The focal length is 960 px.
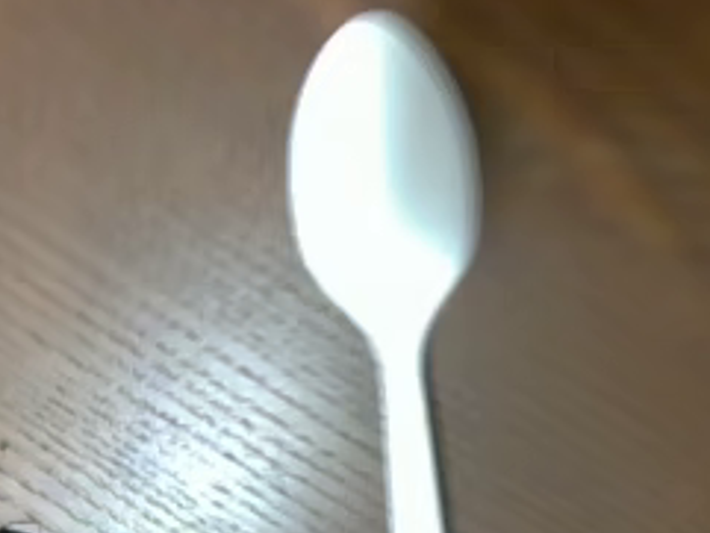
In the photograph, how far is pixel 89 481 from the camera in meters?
0.224

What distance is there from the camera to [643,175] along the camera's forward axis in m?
0.197

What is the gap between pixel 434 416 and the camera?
0.695 feet

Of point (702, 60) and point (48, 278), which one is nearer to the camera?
point (702, 60)

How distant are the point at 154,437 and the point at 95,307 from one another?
3.1cm

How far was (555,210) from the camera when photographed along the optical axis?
200mm

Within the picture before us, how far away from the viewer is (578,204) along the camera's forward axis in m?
0.199

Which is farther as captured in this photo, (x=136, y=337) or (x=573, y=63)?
(x=136, y=337)

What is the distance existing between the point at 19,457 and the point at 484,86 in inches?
5.15

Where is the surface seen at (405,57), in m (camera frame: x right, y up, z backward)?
(0.011, 0.043, -0.197)

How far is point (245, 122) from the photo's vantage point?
204mm

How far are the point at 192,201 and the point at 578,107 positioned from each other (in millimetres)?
84

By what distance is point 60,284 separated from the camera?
21.6 centimetres

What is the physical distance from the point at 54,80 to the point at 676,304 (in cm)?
13.9

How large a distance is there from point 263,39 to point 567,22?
6.3 cm

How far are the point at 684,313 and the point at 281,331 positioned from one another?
88 millimetres

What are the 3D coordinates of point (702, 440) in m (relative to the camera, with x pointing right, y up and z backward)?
(0.078, -0.039, -0.206)

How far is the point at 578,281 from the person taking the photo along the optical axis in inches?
7.97

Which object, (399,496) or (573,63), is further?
(399,496)

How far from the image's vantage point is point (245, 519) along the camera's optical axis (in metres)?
0.221

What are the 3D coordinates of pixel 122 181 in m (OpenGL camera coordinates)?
(-0.048, 0.018, -0.210)
